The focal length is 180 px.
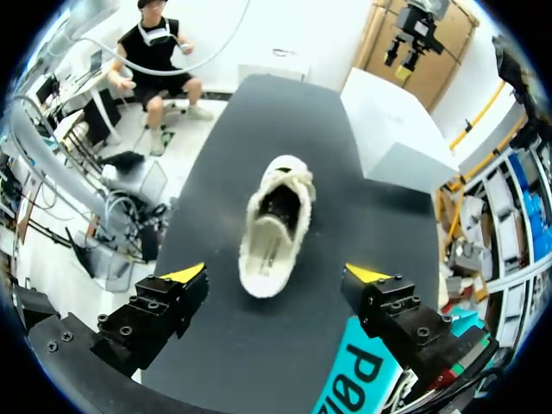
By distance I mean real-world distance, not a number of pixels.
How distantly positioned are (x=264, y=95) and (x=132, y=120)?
1.857m

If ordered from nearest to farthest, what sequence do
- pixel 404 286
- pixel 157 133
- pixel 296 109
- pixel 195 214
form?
pixel 404 286 < pixel 195 214 < pixel 296 109 < pixel 157 133

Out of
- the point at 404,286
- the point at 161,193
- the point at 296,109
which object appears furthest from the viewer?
the point at 161,193

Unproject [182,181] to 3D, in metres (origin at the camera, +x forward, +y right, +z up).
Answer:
(1.099, -0.626, 0.152)

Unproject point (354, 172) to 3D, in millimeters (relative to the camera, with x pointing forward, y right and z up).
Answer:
(419, 191, 78)

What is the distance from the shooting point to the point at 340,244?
336 mm

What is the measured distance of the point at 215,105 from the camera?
61.47 inches

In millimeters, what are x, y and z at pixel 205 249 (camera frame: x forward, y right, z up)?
(299, -125, -80)

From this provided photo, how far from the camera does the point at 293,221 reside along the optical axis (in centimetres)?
28.0

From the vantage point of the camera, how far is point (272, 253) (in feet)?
0.960

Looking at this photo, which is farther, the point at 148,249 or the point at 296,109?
the point at 148,249

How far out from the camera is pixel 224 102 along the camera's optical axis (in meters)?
1.595

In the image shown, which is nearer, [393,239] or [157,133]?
[393,239]

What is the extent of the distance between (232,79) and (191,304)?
180.5 centimetres

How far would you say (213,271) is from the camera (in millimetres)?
285

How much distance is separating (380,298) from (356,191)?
0.371 metres

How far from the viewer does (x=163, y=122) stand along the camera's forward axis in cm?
138.3

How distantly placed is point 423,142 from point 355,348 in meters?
0.663

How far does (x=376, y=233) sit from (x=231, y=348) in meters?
0.369

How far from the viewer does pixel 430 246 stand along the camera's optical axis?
0.360 metres

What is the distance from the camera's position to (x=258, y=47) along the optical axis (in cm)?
102.8

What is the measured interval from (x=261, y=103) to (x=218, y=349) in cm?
61.3

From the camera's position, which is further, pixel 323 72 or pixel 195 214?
pixel 323 72
